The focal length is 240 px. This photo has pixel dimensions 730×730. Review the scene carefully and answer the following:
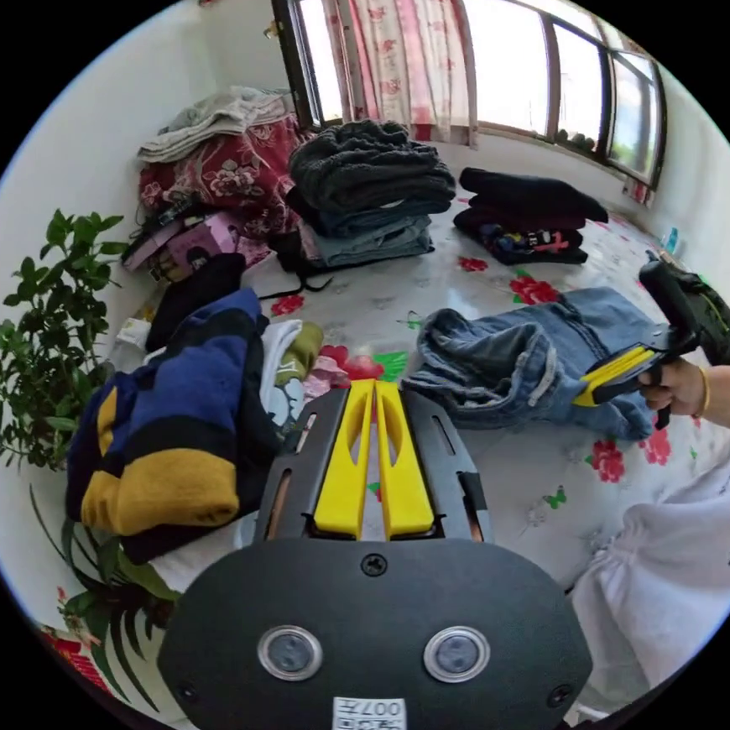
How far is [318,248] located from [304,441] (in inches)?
20.67

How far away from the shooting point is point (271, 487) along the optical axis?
0.068 metres

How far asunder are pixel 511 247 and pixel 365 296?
389 mm

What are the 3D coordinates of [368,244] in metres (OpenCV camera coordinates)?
(0.006, -0.280, 0.513)

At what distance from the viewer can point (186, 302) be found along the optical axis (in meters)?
0.493

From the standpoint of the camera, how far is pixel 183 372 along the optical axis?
0.137m

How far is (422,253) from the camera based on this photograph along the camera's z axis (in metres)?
0.577

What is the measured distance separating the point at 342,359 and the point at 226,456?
0.282m

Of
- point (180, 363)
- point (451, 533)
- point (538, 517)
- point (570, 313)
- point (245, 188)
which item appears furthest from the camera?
point (245, 188)

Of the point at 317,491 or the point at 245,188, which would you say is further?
the point at 245,188

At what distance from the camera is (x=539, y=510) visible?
20.8 centimetres

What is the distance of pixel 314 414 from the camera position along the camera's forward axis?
99 millimetres

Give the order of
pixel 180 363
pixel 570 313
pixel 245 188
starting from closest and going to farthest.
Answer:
1. pixel 180 363
2. pixel 570 313
3. pixel 245 188

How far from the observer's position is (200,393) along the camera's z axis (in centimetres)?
13.0

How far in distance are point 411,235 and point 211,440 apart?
569 mm

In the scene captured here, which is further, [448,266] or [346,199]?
[448,266]

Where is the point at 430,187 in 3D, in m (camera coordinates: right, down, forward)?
(0.131, -0.375, 0.407)

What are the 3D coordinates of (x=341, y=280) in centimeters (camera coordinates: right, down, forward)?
(-5.7, -19.9, 53.9)

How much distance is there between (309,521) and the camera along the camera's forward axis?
60 millimetres

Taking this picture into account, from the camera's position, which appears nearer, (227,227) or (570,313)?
(570,313)

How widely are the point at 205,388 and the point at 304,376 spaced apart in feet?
0.481

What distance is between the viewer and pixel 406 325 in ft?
1.379

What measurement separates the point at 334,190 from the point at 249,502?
470 mm
